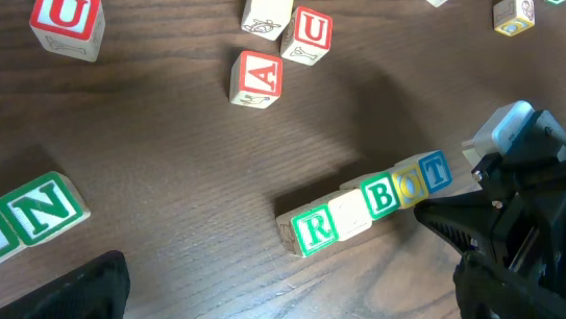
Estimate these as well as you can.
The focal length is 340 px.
Range to point (180, 142)?
[A] 5.1 centimeters
[B] 11.0 centimeters
[C] 51.1 centimeters
[D] 23.7 centimeters
D
Tell me how far into the scene point (546, 88) sits, measured from the camera.
[A] 144.6 centimeters
[B] 40.7 centimeters
[C] 21.6 centimeters
[D] 76.7 centimeters
B
Work out whether point (186, 9) or point (24, 174) is the more distant one.
[A] point (186, 9)
[B] point (24, 174)
A
